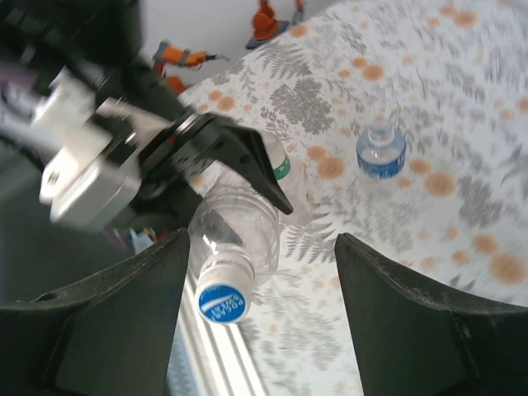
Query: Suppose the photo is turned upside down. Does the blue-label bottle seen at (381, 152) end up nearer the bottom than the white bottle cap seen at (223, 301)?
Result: yes
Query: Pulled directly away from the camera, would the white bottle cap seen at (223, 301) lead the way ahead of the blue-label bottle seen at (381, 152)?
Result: no
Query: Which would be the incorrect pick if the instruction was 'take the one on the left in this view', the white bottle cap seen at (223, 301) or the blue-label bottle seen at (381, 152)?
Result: the blue-label bottle
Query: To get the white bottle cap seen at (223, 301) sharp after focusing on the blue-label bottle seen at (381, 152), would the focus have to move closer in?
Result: yes
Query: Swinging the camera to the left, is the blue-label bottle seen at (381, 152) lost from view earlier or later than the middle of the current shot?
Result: earlier
